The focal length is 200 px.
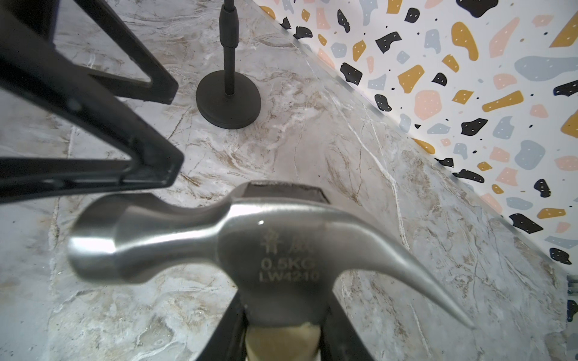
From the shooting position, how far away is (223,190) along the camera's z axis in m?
0.316

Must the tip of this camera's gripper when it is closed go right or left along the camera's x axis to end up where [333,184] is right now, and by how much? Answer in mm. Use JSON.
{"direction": "right", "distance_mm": 88}

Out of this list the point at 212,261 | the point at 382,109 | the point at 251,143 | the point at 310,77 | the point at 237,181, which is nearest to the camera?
the point at 212,261

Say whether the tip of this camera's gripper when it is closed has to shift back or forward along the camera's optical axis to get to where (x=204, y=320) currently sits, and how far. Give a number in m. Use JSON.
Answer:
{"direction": "forward", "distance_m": 0.160}

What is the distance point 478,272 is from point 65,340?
2.027ft

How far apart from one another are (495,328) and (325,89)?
512 millimetres

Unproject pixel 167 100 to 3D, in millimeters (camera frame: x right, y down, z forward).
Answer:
(-81, -51, 140)

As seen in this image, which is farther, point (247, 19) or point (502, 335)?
point (247, 19)

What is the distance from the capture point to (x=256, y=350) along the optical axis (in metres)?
0.074

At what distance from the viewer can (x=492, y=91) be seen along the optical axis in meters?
0.351

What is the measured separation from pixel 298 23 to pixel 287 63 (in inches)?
4.74

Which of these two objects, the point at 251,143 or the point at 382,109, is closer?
the point at 251,143

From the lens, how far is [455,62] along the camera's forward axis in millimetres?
358

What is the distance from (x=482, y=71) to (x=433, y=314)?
1.272ft

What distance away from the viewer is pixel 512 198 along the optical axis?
1.422ft

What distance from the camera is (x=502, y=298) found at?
370 mm

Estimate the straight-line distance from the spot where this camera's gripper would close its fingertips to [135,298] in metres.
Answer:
0.251

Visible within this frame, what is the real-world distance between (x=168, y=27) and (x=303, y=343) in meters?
0.527

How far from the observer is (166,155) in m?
0.072

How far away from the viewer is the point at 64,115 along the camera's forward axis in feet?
0.172

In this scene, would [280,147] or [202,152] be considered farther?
[280,147]

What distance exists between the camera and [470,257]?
0.385 m

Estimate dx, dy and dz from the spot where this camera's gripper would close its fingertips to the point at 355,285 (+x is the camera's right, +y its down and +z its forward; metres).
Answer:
(0.110, 0.103, 0.220)

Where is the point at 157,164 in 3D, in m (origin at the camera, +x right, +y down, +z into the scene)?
(-0.045, -0.005, 0.072)

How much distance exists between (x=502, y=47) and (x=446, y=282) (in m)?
0.365

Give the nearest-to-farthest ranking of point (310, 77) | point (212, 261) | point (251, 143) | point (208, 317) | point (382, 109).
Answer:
point (212, 261), point (208, 317), point (251, 143), point (310, 77), point (382, 109)

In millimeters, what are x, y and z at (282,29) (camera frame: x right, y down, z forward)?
(-4, -339, 493)
